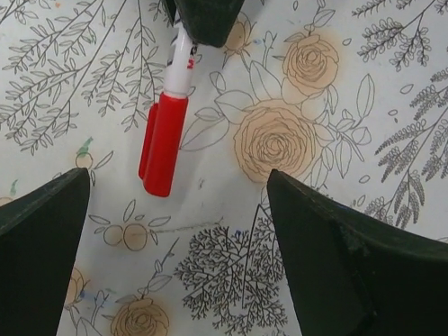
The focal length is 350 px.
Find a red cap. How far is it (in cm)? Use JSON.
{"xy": [164, 132], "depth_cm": 13.1}
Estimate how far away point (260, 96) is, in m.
0.164
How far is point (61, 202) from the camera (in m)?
0.120
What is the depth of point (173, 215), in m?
0.163
